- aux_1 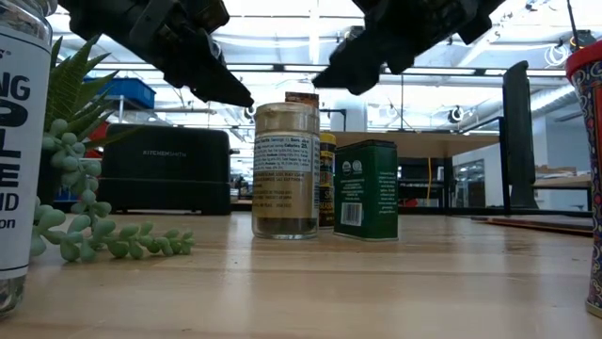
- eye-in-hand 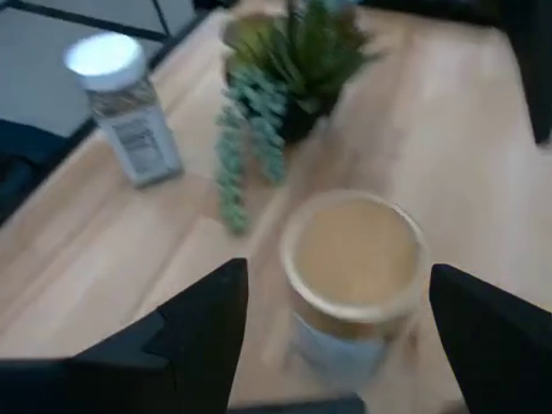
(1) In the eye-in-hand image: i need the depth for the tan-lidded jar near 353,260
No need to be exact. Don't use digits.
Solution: six inches
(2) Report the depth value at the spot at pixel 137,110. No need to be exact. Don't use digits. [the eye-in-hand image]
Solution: eleven inches
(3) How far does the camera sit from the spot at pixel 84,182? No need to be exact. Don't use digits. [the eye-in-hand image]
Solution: thirteen inches
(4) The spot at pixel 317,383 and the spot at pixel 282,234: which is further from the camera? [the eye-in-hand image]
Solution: the spot at pixel 282,234
